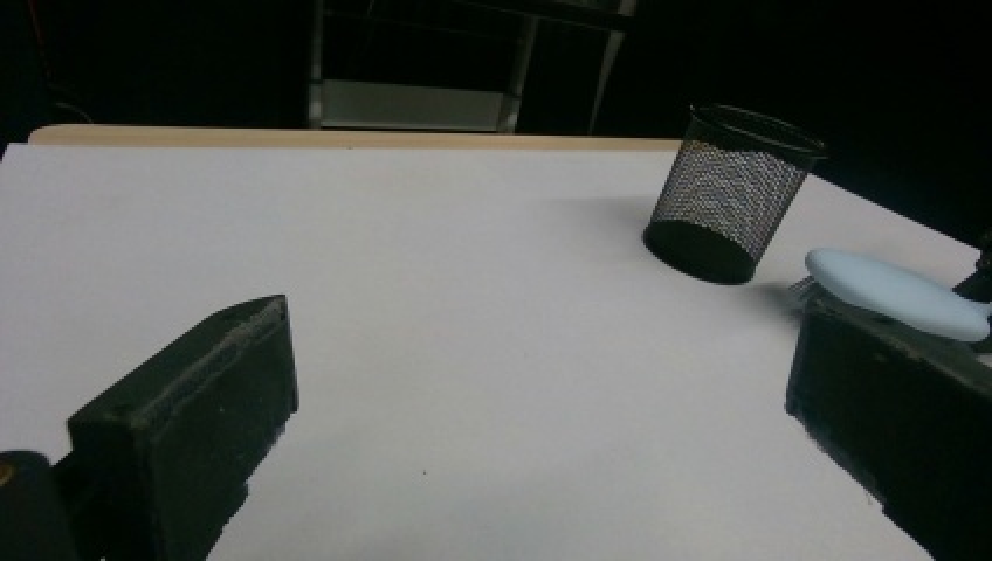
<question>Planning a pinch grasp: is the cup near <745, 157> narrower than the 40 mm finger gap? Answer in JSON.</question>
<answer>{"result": false}</answer>
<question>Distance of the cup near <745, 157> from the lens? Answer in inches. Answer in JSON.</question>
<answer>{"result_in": 12.2}</answer>
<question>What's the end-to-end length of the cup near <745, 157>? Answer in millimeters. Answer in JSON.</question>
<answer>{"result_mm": 122}</answer>
